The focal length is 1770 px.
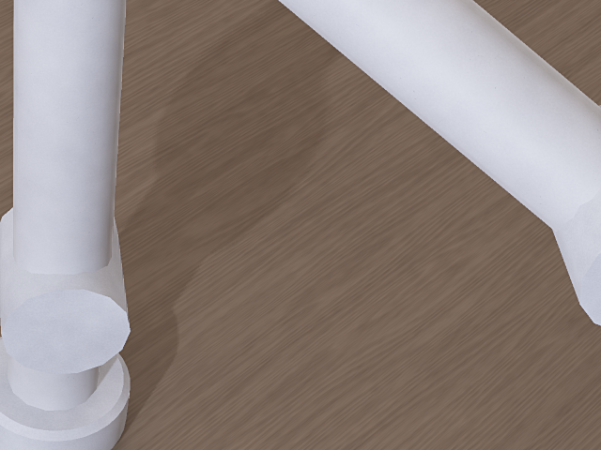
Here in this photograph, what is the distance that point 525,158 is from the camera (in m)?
0.713

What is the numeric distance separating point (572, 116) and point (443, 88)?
5.3 centimetres

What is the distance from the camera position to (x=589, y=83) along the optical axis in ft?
4.332

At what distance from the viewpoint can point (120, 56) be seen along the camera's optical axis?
828 millimetres

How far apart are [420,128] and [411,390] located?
24.6cm

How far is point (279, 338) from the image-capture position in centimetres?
108.7

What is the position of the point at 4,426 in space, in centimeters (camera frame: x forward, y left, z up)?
(96.7, 16.2, -11.0)

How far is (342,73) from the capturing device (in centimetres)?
128.4

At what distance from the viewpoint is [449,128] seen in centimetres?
72.2

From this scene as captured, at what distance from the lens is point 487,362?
3.610ft

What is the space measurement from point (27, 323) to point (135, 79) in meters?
0.371

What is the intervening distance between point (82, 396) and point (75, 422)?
0.015m

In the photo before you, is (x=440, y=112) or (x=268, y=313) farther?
(x=268, y=313)

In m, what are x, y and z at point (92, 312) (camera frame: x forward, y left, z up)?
(0.909, 0.107, -0.045)

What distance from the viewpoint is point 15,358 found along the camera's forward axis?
3.031ft

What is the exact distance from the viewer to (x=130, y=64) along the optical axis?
1.254 metres

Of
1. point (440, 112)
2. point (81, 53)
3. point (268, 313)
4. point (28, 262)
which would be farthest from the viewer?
point (268, 313)

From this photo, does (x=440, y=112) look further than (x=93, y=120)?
No

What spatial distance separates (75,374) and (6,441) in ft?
0.186

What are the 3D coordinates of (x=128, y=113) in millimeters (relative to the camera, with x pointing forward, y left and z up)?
(1216, 118, 76)

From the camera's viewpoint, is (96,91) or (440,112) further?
(96,91)

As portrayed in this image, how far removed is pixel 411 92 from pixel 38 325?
11.11 inches

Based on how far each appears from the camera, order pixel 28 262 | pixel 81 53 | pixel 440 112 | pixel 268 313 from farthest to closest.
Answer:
pixel 268 313 > pixel 28 262 > pixel 81 53 > pixel 440 112
